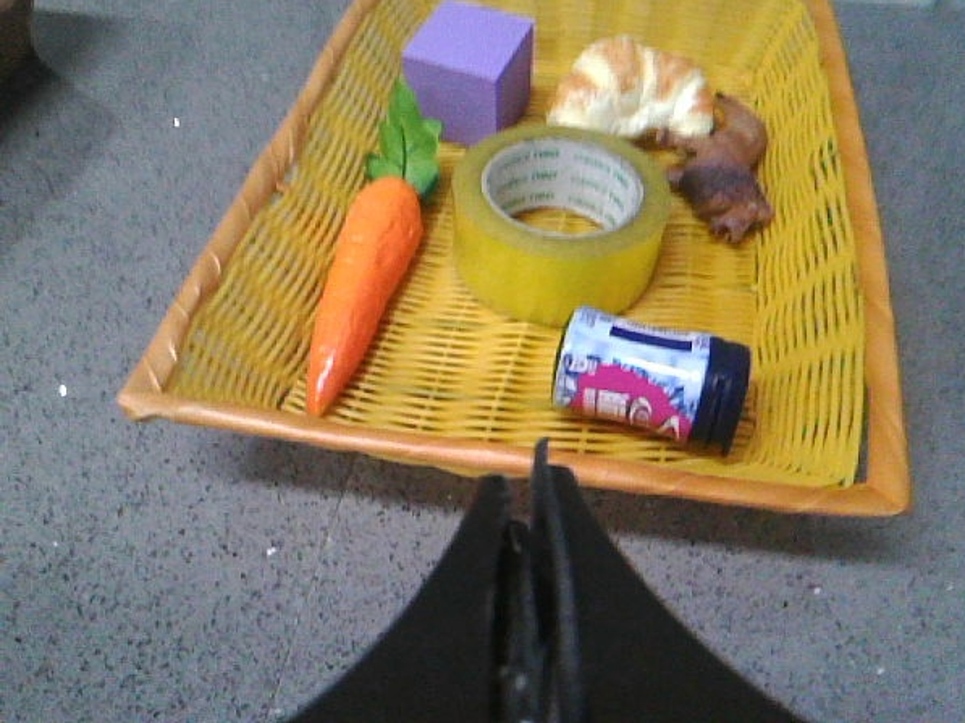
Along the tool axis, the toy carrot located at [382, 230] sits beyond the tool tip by 11 inches.
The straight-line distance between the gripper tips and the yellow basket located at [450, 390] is 10 inches.
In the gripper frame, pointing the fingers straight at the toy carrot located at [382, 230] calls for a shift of 3 inches to the left and 1 inch down.
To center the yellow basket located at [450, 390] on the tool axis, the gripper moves 1 inch to the left and 4 inches down.
